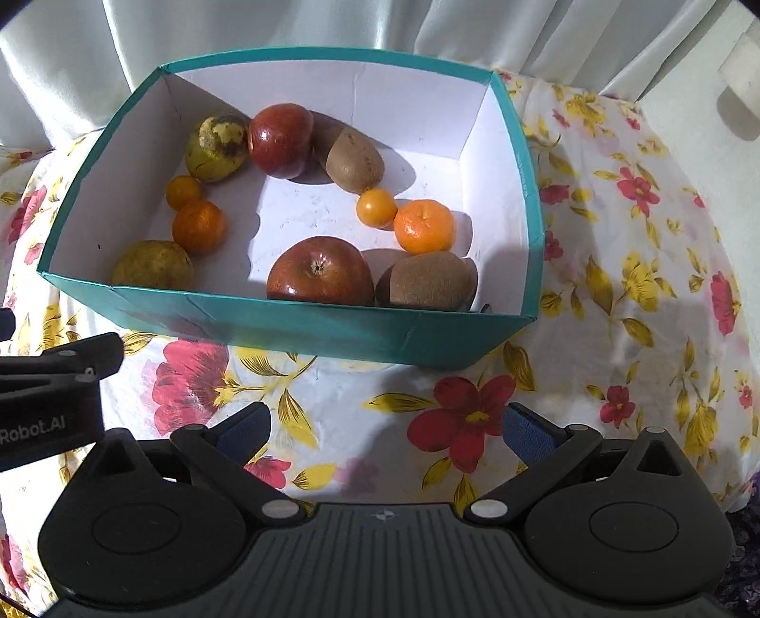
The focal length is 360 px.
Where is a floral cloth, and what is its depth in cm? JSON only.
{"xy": [637, 340], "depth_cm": 26.7}
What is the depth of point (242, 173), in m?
0.28
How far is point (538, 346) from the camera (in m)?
0.26
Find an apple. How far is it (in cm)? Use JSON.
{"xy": [323, 269], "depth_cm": 20.3}
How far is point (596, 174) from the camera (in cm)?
32.3
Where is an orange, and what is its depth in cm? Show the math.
Position in the image: (423, 224)
Opposite edges: (394, 229), (454, 222)
Size in the image = √((454 - 394)² + (229 - 222)²) = 60 px
Real size ≈ 4.4 cm
Distance = focal length · real size / size in the image = 360 · 4.4 / 60 = 26.4 cm
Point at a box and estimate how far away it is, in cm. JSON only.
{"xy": [444, 127], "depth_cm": 27.0}
